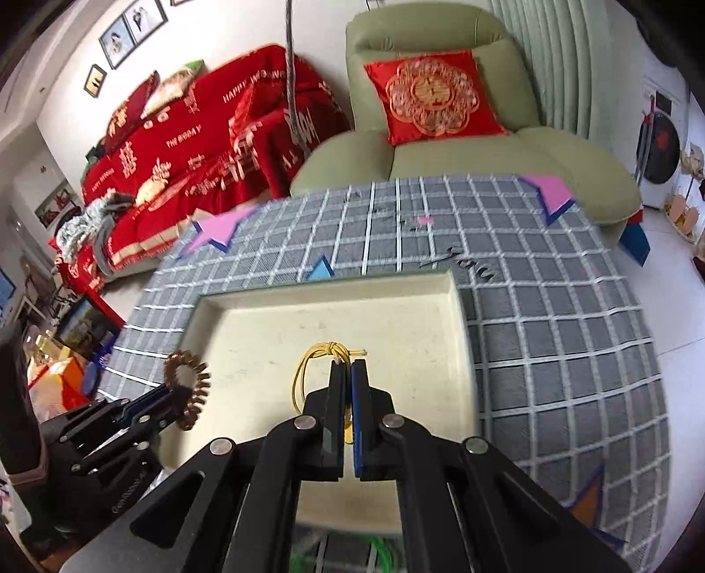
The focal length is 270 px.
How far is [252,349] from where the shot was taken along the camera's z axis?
273 mm

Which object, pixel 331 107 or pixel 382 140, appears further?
pixel 331 107

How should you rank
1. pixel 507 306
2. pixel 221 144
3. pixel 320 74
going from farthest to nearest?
pixel 221 144 → pixel 320 74 → pixel 507 306

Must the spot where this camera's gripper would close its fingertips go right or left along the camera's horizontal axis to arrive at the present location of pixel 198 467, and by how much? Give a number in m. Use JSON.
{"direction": "left", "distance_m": 0.041}

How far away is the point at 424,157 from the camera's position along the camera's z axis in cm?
66.5

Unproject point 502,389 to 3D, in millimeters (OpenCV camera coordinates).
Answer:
(128, 72, 186)

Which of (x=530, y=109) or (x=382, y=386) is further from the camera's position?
(x=530, y=109)

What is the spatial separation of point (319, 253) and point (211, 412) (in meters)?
0.23

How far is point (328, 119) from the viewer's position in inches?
43.61

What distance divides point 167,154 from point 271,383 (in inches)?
70.86

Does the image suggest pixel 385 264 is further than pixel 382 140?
No

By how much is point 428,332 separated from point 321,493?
165mm

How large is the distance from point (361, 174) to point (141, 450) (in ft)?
2.12

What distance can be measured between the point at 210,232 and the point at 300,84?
42.47 inches

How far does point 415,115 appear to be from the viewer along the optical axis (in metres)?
0.70

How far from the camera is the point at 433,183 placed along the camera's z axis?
37.9 centimetres

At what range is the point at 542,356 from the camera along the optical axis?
190 mm

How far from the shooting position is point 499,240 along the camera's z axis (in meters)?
0.28

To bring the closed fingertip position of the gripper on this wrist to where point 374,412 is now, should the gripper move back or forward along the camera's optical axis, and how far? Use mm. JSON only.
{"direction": "back", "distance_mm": 42}

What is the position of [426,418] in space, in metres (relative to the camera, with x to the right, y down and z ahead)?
(0.063, 0.090, 0.189)

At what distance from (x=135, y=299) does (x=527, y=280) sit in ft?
6.37

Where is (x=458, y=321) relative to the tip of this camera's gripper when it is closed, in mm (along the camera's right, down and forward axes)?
(92, -20, 79)

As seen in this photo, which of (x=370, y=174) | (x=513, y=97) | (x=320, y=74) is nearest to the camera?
(x=370, y=174)

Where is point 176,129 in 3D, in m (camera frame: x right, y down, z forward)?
(-1.038, -1.056, 1.177)

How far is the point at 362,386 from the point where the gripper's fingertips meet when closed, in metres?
0.03

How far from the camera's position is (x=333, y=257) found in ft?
1.08

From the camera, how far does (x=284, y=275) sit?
1.092 ft
